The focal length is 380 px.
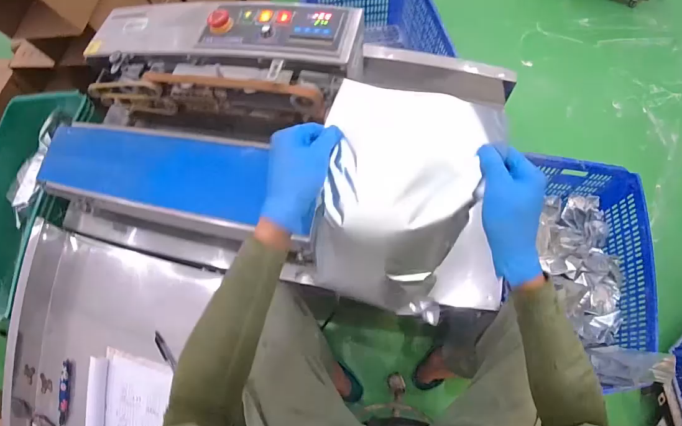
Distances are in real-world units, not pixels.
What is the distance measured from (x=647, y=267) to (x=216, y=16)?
3.696 feet

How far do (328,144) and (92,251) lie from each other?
0.644 metres

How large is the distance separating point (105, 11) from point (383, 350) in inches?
46.69

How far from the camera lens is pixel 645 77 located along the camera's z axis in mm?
1356

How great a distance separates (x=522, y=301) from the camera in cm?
37.6

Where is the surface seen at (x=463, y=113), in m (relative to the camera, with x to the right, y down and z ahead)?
(0.136, -0.112, 0.405)

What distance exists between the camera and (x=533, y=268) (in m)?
0.365

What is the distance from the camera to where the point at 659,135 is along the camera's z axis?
4.126 ft

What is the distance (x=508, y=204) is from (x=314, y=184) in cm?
21.1

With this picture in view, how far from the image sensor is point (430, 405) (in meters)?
1.005

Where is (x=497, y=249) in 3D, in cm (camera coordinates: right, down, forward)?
(16.3, 3.8, 37.4)

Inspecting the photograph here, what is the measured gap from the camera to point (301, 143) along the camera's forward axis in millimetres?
432

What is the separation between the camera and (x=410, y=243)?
41.6 centimetres

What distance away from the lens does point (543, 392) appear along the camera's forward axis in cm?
37.0

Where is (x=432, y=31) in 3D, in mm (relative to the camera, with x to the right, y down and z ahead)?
(282, -575, 1088)

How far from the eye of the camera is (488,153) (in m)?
0.382
